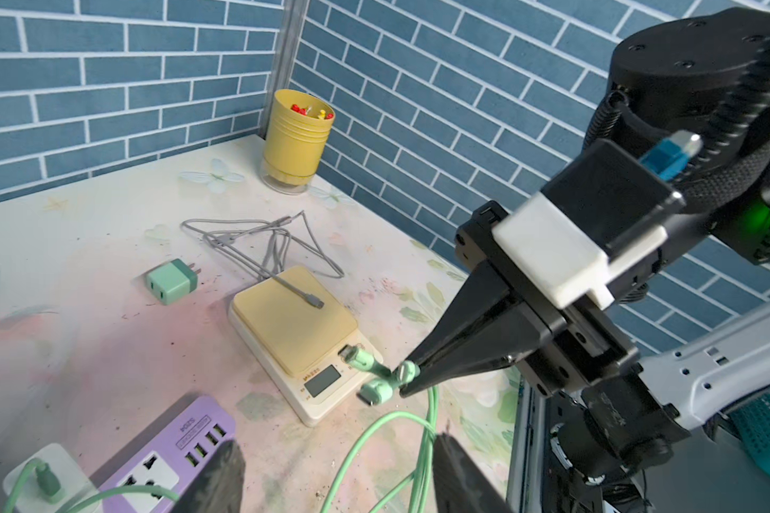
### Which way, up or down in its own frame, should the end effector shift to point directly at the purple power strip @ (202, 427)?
Down

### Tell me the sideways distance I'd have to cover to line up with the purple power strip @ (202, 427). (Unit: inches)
Left 4.8 inches

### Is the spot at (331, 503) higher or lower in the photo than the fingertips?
Lower

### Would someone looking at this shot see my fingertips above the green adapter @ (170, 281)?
No

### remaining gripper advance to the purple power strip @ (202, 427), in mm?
~155 millimeters

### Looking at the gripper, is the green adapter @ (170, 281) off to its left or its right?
Left

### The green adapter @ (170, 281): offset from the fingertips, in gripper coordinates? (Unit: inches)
Left 7.9 inches, down 5.9 inches and forward 11.8 inches

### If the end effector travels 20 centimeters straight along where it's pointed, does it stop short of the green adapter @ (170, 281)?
Yes

